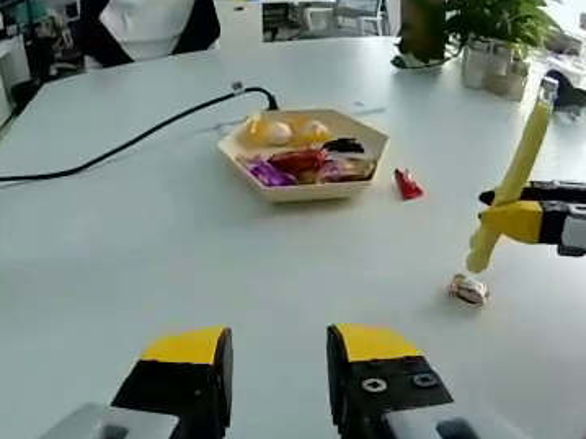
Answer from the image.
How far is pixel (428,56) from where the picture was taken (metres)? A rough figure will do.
0.89
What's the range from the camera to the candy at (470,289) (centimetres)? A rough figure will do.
27
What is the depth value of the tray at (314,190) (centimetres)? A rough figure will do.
36
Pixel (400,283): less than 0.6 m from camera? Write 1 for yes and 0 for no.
1
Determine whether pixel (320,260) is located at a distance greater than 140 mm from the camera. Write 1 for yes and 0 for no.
1
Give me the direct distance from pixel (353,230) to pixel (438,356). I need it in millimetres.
156
